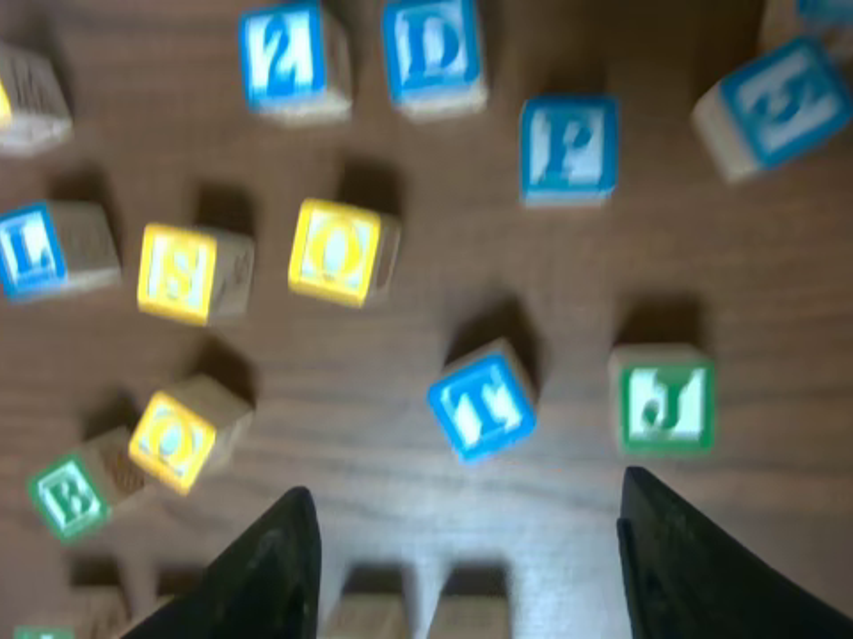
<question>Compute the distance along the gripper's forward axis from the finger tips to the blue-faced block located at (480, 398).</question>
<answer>Roughly 98 millimeters</answer>
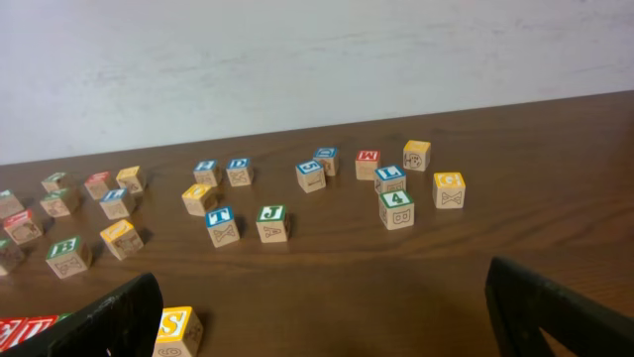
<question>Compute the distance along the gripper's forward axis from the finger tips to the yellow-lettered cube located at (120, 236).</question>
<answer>Roughly 226 millimeters</answer>
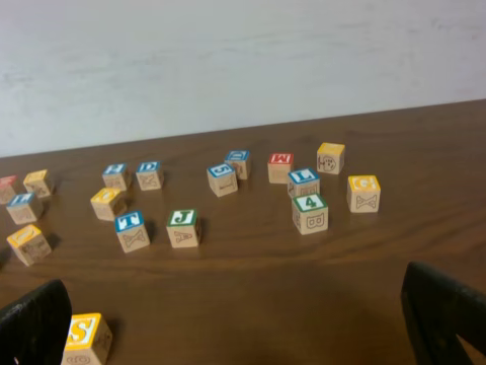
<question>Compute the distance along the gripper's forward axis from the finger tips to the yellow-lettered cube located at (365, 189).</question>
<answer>Roughly 250 millimeters</answer>
